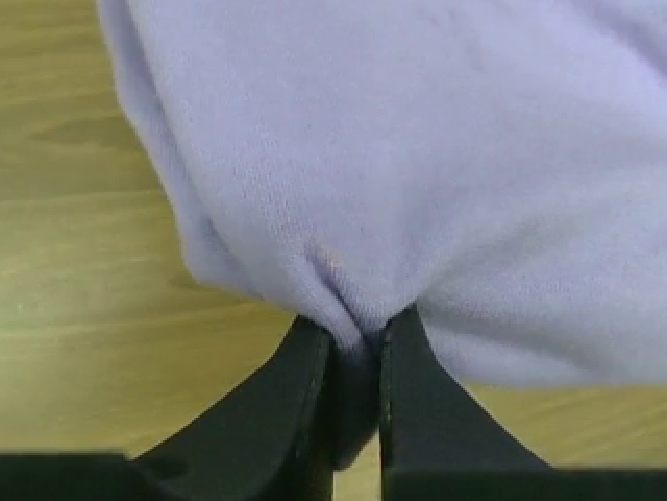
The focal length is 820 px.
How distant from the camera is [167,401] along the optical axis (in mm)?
379

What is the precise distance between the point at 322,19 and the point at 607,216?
0.074m

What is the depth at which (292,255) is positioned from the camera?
13.7cm

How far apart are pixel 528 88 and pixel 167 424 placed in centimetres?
25.8

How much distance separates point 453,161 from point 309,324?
53mm

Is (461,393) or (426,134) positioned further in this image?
(426,134)

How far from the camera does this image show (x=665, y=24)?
0.646 ft

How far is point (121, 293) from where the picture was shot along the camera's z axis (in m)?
0.378

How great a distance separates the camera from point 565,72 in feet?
0.608

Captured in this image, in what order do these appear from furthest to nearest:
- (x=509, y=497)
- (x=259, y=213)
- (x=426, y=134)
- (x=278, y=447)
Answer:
1. (x=426, y=134)
2. (x=259, y=213)
3. (x=278, y=447)
4. (x=509, y=497)

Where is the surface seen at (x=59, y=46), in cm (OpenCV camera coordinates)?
(-12.5, -9.3, 37.9)

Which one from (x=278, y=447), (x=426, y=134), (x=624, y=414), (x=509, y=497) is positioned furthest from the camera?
(x=624, y=414)

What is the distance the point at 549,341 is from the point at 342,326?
0.194ft

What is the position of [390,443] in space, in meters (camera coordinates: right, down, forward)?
(0.006, 0.020, 0.085)

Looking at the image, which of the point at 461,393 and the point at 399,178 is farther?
the point at 399,178

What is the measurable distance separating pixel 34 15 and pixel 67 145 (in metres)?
0.062

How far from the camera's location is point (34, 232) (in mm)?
371

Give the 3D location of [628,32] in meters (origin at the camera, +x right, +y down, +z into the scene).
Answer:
(0.073, -0.054, 0.195)

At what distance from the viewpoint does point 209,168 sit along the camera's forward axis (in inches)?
5.60

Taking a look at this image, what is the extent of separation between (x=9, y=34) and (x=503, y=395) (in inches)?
11.57

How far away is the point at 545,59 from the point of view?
184 millimetres

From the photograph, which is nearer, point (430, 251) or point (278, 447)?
point (278, 447)

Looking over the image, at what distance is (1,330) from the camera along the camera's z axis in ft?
1.197
